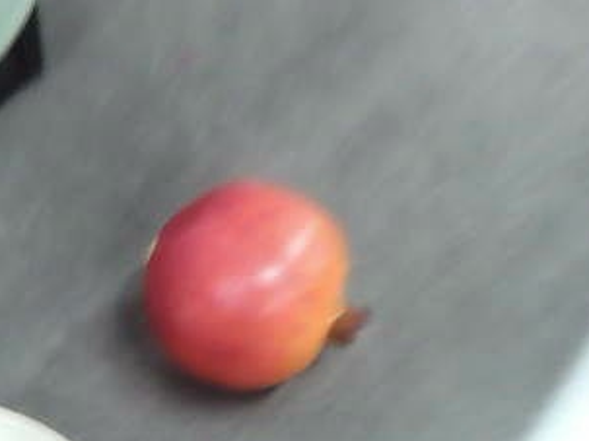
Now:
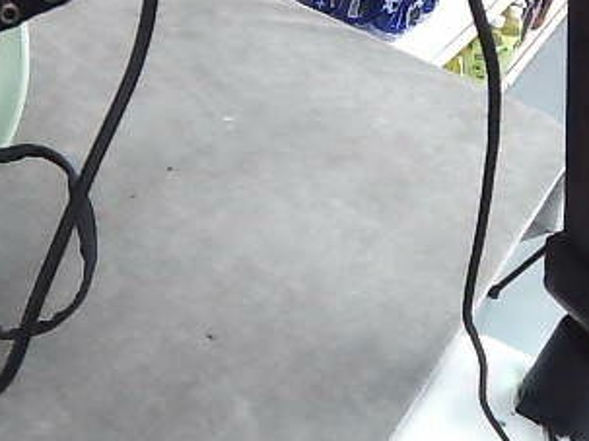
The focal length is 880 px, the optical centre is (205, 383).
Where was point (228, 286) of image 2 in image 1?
[353, 150]
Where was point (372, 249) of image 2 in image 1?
[559, 79]
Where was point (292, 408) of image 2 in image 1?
[435, 329]
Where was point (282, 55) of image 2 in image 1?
out of view
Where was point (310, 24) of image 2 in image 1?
out of view
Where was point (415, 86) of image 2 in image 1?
out of view
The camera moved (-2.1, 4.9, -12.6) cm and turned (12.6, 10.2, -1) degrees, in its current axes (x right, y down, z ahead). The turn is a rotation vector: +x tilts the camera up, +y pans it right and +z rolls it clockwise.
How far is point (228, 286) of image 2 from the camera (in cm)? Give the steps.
Match in image 1: (353, 150)
Lens distortion: small
Without the rotation = (353, 150) rotated by (-12.6, -10.2, 1) degrees = (194, 352)
Shift in y = 352 - 286 = 66 px
Pixels from centre = 352 - 383 = -31 px
Depth = (focal length * move down - pixels from centre * move ahead) / shift = (880 * 4.9 - (-31) * (-12.6)) / 66 = (4312 - 390.6) / 66 = 3921.4 / 66 = 59.4 cm
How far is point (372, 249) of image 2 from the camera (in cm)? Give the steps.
Match in image 1: (559, 79)
Lens distortion: small
Without the rotation = (559, 79) rotated by (-12.6, -10.2, 1) degrees = (378, 298)
Shift in y = 298 - 249 = 49 px
Pixels from centre = 298 - 383 = -85 px
Depth = (focal length * move down - pixels from centre * move ahead) / shift = (880 * 4.9 - (-85) * (-12.6)) / 49 = (4312 - 1071) / 49 = 3241 / 49 = 66.1 cm
